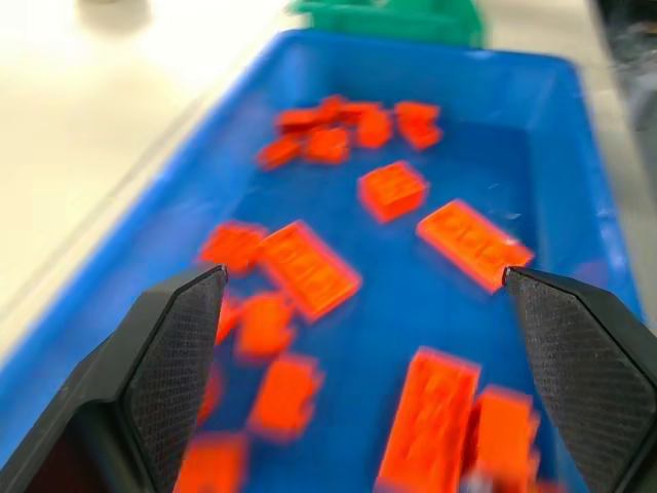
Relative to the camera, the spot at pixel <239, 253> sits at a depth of 23.8 centimeters.
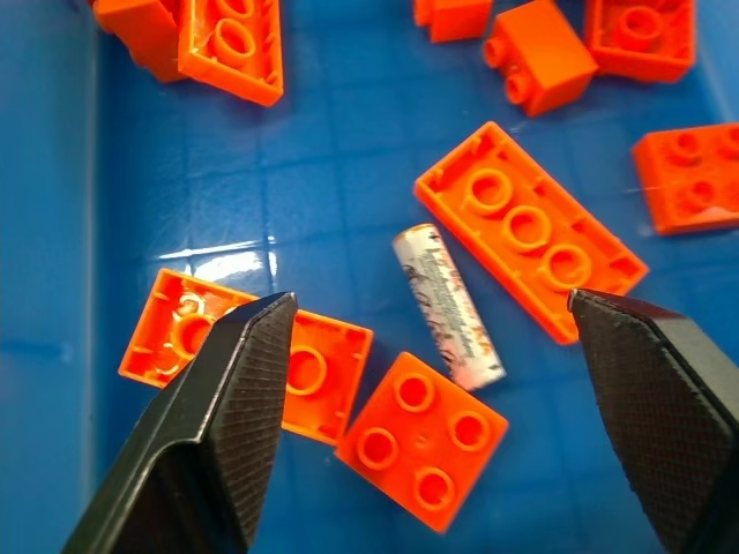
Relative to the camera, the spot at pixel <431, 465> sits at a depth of 11.5 centimeters.
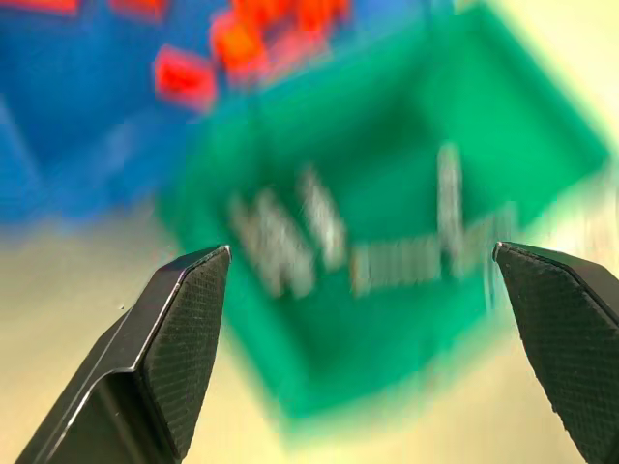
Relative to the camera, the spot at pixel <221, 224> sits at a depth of 19.8 centimeters.
